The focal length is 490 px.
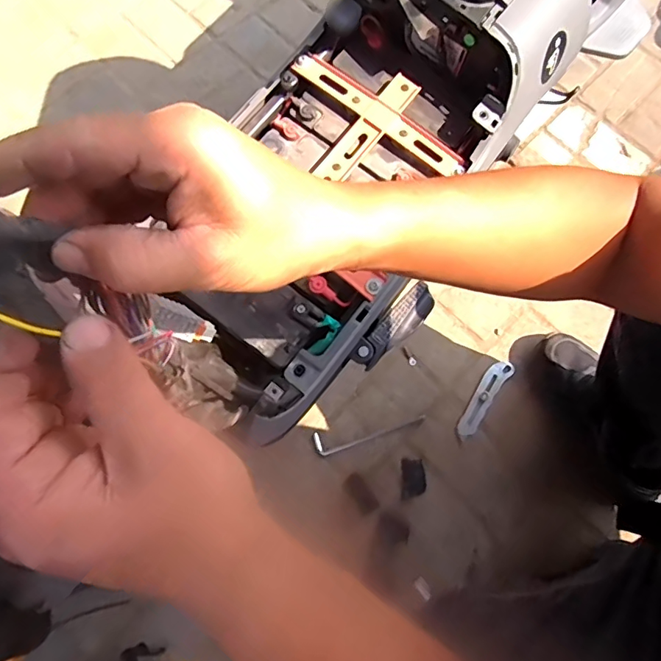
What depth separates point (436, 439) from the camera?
74.7 centimetres

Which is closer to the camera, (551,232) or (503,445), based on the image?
(551,232)

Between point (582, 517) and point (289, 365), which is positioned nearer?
point (289, 365)

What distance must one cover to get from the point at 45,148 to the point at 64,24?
109.2 centimetres

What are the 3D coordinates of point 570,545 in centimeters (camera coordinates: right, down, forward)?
(33.1, 29.5, 67.1)

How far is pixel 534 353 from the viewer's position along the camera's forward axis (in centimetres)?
72.6

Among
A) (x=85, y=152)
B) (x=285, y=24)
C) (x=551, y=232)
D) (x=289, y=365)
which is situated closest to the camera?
(x=85, y=152)

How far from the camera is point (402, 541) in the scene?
699 millimetres

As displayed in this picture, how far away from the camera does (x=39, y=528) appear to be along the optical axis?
0.555 feet

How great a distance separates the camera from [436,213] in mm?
242

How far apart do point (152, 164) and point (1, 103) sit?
1017 millimetres

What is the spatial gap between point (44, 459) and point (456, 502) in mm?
633

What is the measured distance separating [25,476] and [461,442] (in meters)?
0.65

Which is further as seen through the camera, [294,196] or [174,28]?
[174,28]

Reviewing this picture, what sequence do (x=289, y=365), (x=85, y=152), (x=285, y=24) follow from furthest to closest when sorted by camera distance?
(x=285, y=24)
(x=289, y=365)
(x=85, y=152)

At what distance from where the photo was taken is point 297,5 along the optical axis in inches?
38.70

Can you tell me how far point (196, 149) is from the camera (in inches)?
6.80

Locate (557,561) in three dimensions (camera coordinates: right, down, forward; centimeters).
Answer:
(31.0, 31.3, 66.5)

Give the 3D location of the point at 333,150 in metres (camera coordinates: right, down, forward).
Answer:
(0.005, -0.200, 0.535)

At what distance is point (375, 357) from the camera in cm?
56.6

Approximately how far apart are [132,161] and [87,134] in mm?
15

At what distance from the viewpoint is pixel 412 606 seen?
2.243 feet

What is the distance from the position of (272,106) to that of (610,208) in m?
0.40
